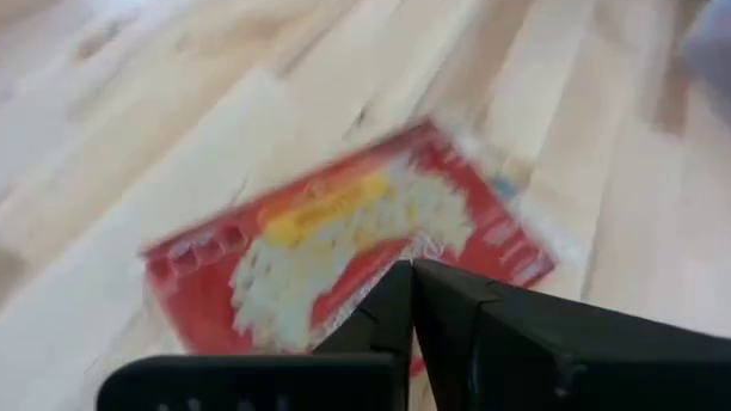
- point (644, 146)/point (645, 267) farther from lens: point (644, 146)
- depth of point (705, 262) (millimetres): 222
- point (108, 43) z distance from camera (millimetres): 243
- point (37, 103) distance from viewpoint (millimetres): 213
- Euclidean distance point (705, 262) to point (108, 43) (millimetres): 386
